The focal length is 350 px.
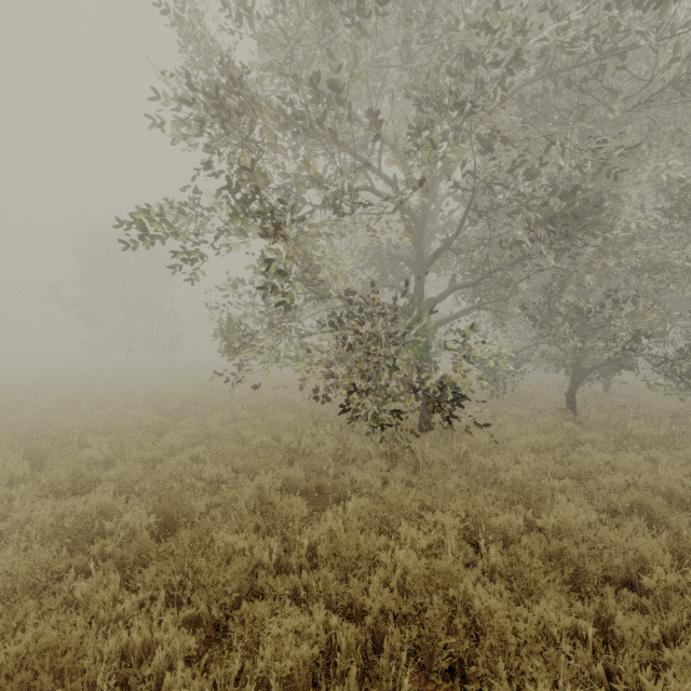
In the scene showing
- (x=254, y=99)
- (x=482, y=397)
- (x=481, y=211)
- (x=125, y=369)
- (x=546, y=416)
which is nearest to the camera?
(x=254, y=99)

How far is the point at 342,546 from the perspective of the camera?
4.15 meters

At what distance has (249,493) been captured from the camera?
552 cm

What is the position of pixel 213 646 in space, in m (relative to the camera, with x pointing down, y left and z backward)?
(2.94, 1.29, -3.38)

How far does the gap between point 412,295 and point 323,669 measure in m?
9.06

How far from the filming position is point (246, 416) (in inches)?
468

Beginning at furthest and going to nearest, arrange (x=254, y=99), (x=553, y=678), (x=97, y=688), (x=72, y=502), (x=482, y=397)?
(x=482, y=397) → (x=72, y=502) → (x=254, y=99) → (x=553, y=678) → (x=97, y=688)

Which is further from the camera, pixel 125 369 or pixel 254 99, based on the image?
pixel 125 369

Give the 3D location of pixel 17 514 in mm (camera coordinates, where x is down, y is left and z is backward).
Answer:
(2302, 4464, -4707)

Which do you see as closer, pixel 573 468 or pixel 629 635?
pixel 629 635

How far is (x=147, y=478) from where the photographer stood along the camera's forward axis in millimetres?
6160

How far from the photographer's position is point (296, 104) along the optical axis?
758 cm

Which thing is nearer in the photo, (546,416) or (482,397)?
(546,416)

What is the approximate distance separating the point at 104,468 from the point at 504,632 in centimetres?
814

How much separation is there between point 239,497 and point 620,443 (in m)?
10.2

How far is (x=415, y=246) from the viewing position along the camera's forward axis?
403 inches

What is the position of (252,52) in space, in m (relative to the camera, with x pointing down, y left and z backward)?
(-8.48, 2.70, -9.99)

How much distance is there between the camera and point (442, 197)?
35.5 ft

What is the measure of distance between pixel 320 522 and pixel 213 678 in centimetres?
232

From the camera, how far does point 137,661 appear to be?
9.82 feet

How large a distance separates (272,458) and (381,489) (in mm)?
2604
